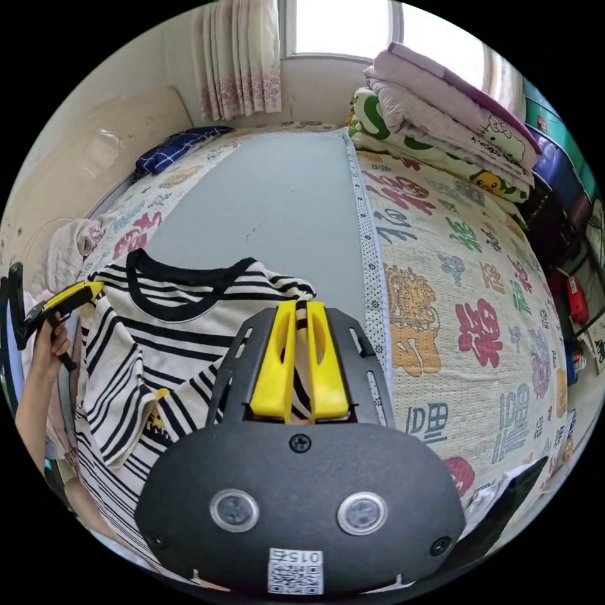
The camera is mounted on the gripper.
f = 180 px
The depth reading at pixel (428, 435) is 19 cm.
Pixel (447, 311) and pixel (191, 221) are 63 cm apart.
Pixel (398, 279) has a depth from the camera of 31 cm.
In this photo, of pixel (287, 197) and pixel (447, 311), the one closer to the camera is pixel (447, 311).
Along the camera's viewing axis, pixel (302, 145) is 62 cm out.
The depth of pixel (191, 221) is 39 cm.
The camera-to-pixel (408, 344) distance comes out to 26 cm.
